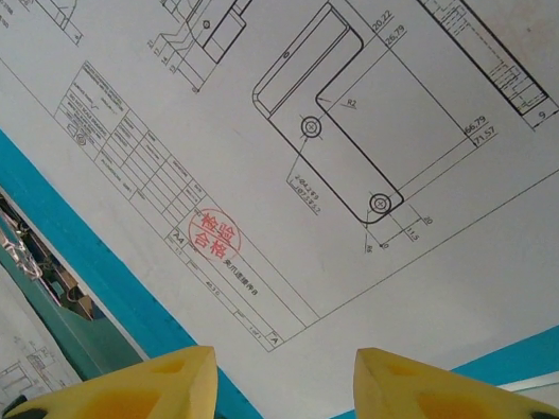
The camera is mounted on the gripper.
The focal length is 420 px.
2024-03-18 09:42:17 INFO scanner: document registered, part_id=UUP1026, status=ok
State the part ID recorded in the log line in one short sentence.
The recorded part ID is UUP1026.

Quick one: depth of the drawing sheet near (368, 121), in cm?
13.8 cm, roughly.

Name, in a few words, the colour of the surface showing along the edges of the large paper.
Blue or teal

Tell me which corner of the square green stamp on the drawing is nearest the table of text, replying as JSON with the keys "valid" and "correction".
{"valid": false, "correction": "The stamp on the drawing is round and red, not square and green."}

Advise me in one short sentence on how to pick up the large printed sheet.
Lift it gently by an edge so the paper doesn't crease or tear.

